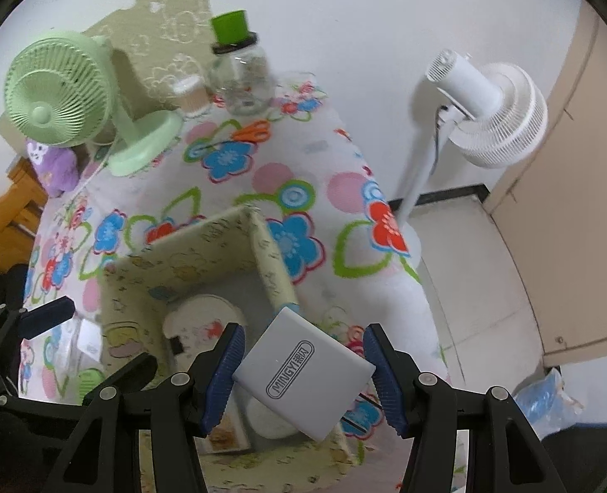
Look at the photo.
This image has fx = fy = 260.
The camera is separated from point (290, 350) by 9.3 cm.
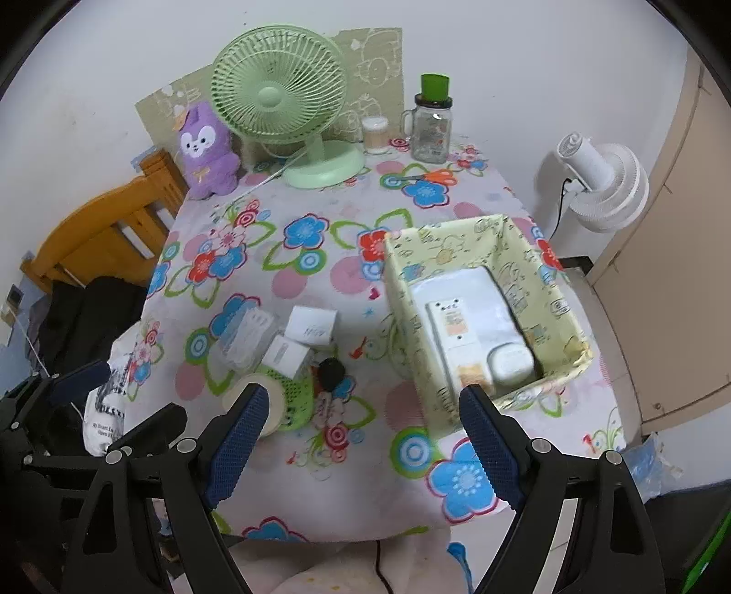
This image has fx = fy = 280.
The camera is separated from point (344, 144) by 53.4 cm.
